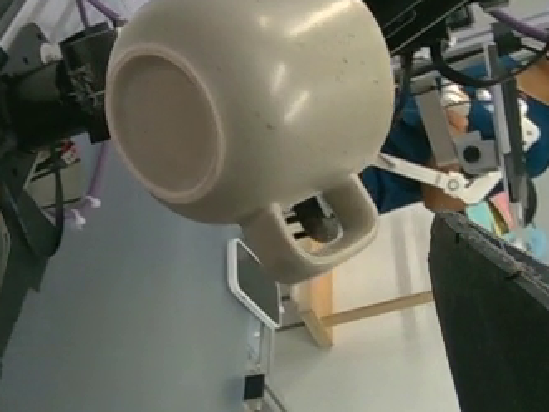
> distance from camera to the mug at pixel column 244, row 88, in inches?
6.1 in
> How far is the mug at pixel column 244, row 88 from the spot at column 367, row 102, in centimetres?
3.9 cm
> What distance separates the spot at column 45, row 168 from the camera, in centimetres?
60.1 cm
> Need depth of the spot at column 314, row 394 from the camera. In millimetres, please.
2850 mm
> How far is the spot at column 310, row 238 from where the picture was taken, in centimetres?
18.1 cm
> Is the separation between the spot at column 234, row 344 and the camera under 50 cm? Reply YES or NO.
NO
